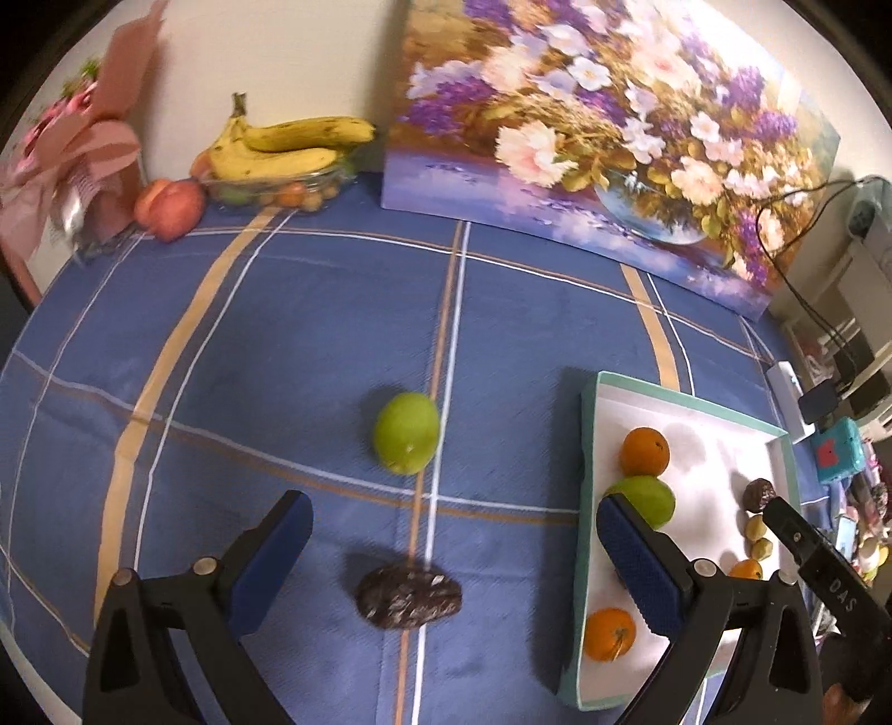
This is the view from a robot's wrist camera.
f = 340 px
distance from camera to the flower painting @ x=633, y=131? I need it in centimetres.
About 24.0 centimetres from the camera.
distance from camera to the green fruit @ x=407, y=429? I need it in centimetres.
About 18.5 centimetres from the camera.
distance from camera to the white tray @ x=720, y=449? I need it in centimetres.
About 24.9 centimetres from the camera.
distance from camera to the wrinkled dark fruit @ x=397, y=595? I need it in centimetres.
About 14.3 centimetres from the camera.
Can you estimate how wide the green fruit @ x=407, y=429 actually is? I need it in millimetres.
It's about 36 millimetres across.
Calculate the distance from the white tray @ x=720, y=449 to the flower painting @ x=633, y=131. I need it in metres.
It's about 0.331 metres.
